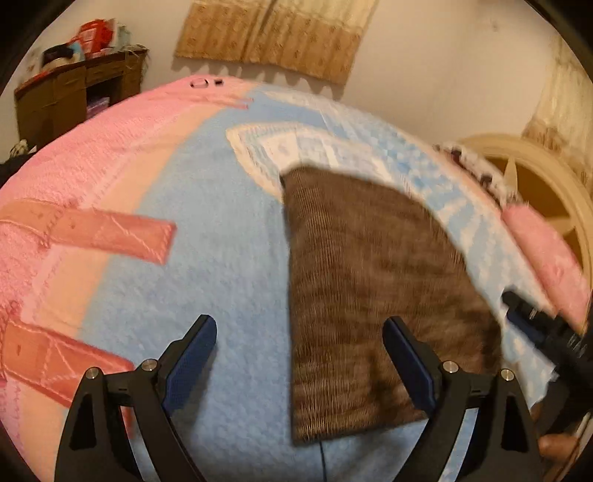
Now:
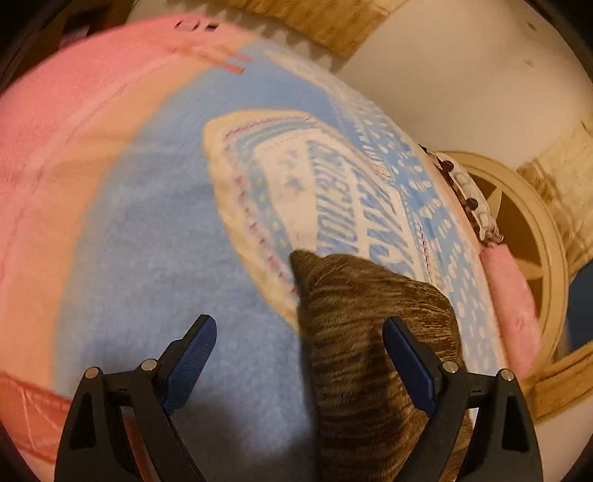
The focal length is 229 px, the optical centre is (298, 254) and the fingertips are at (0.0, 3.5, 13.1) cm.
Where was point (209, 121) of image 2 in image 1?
[229, 130]
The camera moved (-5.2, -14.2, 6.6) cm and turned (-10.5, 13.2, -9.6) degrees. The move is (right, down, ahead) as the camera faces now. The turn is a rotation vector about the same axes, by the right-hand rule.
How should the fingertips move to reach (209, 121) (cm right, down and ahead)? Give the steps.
Match in image 1: (229, 130)
Lens distortion: too large to triangulate
Depth by eye ≈ 17.0 cm
Right of the camera ≈ -8.1 cm
Down from the camera ≈ -12.1 cm
Offset = (right, down, depth) - fingertips = (-8.1, -12.1, 17.0) - (0.0, 3.5, 13.1) = (-8.1, -15.6, 3.9) cm
Between the fingers? no
